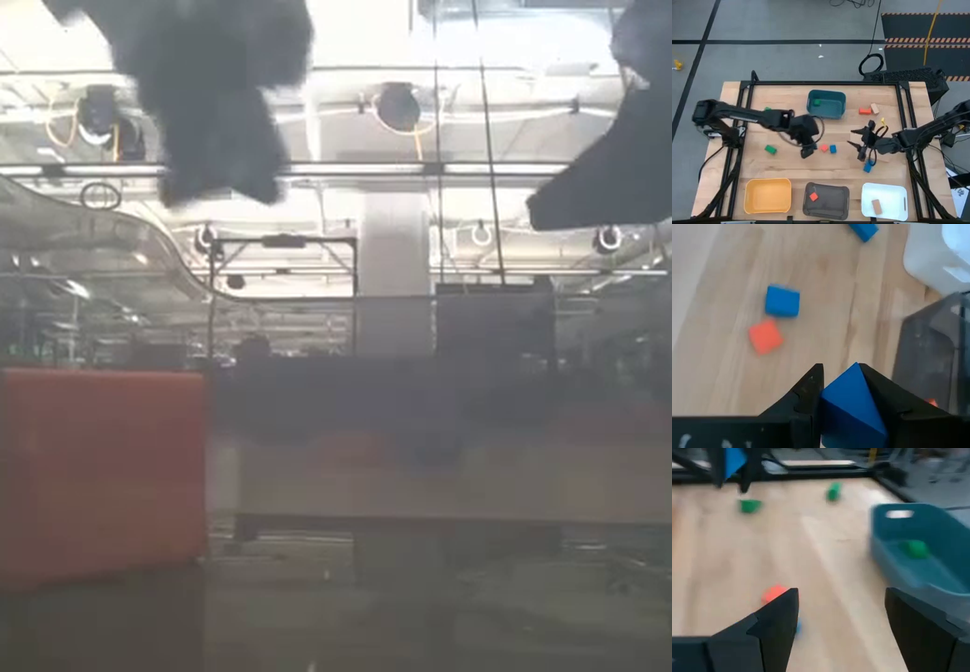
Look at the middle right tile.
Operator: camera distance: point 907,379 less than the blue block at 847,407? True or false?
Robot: false
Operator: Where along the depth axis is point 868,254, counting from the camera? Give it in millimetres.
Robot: Roughly 308 mm from the viewpoint.
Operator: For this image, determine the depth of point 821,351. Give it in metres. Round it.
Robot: Roughly 0.25 m from the viewpoint.
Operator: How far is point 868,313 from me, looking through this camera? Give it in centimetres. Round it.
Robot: Somewhere near 29 cm.
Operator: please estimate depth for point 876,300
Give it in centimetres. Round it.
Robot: I'd say 30 cm.
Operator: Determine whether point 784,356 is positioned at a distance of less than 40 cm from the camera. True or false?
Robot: true
